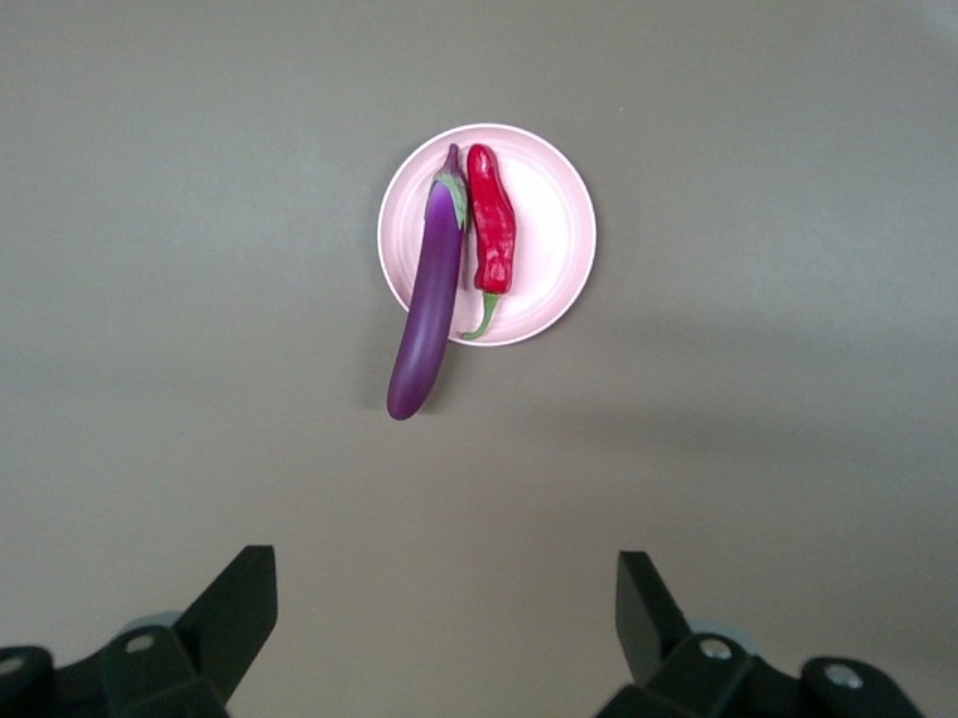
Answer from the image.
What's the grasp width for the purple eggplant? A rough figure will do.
About 4 cm.
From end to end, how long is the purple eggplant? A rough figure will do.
I'd say 24 cm.
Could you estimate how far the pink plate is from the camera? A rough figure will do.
It's roughly 54 cm from the lens.
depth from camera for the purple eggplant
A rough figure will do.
The depth is 51 cm.
